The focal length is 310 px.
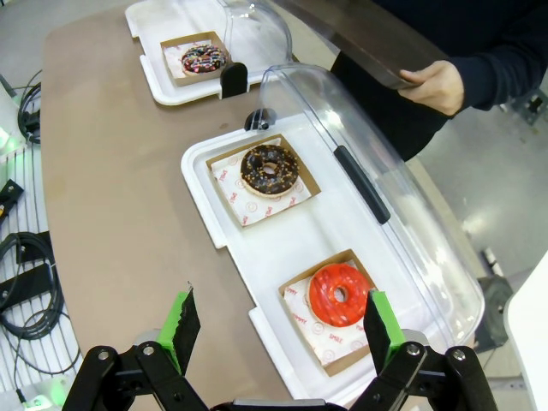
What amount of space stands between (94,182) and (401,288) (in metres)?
0.54

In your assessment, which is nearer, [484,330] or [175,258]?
[175,258]

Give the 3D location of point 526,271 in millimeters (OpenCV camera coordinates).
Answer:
(1654, 381, 1526)

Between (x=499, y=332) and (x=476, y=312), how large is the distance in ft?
3.67

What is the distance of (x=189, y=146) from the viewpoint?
0.52 metres

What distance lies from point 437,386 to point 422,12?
1.791 ft

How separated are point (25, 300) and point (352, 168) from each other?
660mm

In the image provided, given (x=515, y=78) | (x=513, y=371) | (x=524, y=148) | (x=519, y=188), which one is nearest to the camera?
(x=515, y=78)

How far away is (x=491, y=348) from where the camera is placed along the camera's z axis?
3.341 feet

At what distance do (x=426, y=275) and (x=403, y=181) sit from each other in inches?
4.57

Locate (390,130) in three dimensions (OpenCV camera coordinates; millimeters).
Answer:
(255, -180, 629)

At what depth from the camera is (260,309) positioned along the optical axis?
15.97 inches

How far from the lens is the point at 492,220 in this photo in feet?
5.61

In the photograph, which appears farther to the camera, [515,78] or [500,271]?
[500,271]

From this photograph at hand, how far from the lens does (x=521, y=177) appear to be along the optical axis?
6.387ft

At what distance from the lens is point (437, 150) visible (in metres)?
1.86

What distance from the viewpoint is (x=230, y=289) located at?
17.13 inches

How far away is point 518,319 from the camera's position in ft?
1.66

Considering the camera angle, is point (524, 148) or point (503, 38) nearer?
point (503, 38)

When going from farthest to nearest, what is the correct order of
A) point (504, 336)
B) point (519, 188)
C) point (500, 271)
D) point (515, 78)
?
point (519, 188) → point (500, 271) → point (504, 336) → point (515, 78)

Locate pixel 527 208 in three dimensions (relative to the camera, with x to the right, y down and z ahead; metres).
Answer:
(1.952, -0.035, 1.824)

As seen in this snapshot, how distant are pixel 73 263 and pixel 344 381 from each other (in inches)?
17.32

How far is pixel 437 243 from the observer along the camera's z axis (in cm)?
31.5
